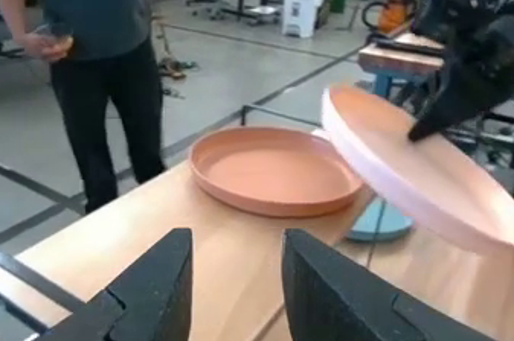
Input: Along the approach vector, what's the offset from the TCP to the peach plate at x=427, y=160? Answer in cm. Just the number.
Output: 32.0
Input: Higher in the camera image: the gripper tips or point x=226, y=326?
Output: the gripper tips
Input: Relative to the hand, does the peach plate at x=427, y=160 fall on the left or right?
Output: right
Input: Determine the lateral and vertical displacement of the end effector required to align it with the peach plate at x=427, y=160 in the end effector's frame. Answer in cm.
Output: 19.4 to the right, 9.0 down
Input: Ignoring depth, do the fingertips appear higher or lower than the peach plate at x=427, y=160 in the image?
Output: lower
